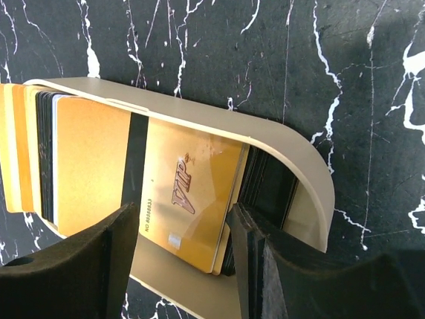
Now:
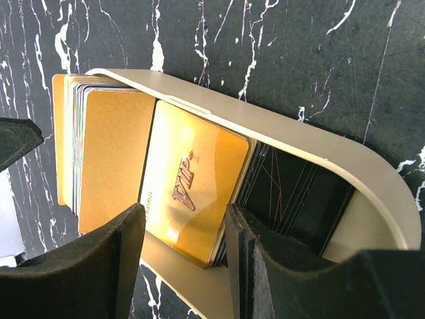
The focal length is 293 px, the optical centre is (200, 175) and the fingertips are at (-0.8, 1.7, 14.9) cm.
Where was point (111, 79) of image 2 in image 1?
[52, 88]
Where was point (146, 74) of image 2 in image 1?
[84, 82]
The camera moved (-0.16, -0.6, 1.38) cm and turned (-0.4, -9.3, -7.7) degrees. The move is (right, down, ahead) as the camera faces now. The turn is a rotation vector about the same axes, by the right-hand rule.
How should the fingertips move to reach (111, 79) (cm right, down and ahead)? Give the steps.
Match in image 1: (52, 88)
Lens distortion: small
With the camera's turn undone = (52, 88) rotated by (0.4, 9.3, 7.7) degrees = (119, 76)
Shift in x = 119 − 111 = 8 px, too small to triangulate
Depth ≈ 15.1 cm
Right of the camera = (x − centre x) × depth ÷ focal length = (111 − 200) × 15.1 ÷ 293 = -4.6 cm
Down from the camera = (y − centre y) × depth ÷ focal length = (79 − 175) × 15.1 ÷ 293 = -4.9 cm
From the fingertips = (right, down, depth) − fingertips = (-4.6, -4.9, 15.1) − (-0.8, 1.7, 14.9) = (-3.8, -6.6, 0.2) cm
Between the fingers? no
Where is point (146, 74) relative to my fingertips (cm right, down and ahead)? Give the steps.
Match in image 1: (84, 82)
Lens distortion: small
With the camera's turn undone = (84, 82) rotated by (0.4, 9.3, 7.7) degrees = (149, 73)
Shift in x = 149 − 146 = 3 px, too small to triangulate
Depth ≈ 15.8 cm
Right of the camera = (x − centre x) × depth ÷ focal length = (146 − 200) × 15.8 ÷ 293 = -2.9 cm
Down from the camera = (y − centre y) × depth ÷ focal length = (74 − 175) × 15.8 ÷ 293 = -5.4 cm
From the fingertips = (right, down, depth) − fingertips = (-2.9, -5.4, 15.8) − (-0.8, 1.7, 14.9) = (-2.1, -7.1, 0.9) cm
Between the fingers? no
